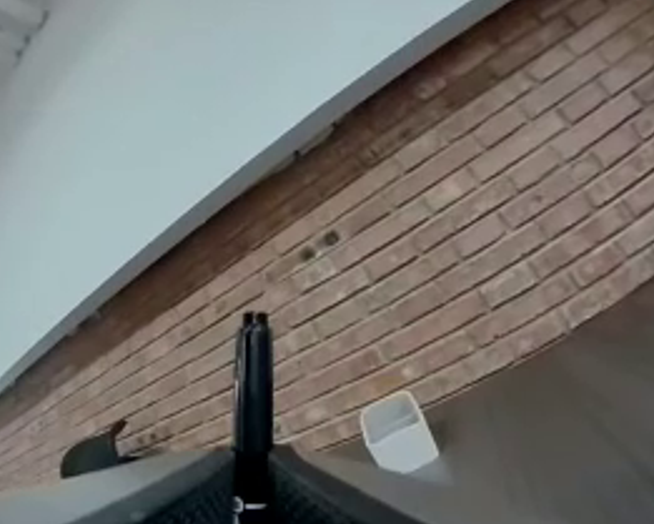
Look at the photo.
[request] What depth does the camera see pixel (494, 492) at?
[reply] 357 mm
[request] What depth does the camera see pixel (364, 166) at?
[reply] 912 mm
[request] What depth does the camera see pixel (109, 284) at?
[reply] 1018 mm
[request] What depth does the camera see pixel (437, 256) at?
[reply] 843 mm
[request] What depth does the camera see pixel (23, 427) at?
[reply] 1310 mm
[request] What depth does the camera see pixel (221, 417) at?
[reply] 981 mm
